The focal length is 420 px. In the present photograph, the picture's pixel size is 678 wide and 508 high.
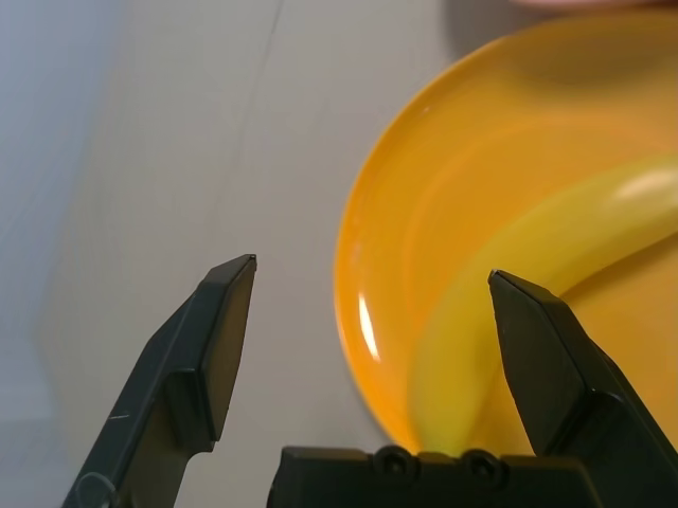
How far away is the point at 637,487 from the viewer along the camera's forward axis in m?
0.07

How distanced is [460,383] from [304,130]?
0.667 feet

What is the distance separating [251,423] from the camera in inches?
11.20

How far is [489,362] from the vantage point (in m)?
0.17

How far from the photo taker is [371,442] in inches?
8.51

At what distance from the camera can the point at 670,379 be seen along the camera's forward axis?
0.461 ft

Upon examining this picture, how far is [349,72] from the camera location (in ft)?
0.90

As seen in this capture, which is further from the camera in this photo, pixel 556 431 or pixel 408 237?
pixel 408 237

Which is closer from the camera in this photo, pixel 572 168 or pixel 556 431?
pixel 556 431

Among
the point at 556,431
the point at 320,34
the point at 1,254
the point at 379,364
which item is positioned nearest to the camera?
the point at 556,431

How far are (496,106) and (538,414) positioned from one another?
151 mm

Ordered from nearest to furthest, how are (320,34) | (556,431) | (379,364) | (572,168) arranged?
(556,431)
(572,168)
(379,364)
(320,34)

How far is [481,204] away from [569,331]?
0.12 m

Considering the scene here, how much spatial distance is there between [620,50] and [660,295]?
0.312 feet

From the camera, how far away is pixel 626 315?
0.15 metres

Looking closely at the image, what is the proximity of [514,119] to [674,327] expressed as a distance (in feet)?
0.35

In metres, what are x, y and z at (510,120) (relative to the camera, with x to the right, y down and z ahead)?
(0.080, -0.064, 0.193)

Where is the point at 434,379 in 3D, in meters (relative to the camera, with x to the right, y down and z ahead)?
(0.041, 0.053, 0.180)

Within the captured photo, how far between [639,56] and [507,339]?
0.418 feet

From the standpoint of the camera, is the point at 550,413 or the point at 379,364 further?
the point at 379,364

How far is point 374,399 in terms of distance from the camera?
21.3cm

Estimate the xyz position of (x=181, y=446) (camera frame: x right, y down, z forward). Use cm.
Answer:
(-3.2, 3.8, 8.4)

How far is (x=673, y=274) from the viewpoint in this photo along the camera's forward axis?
0.479ft
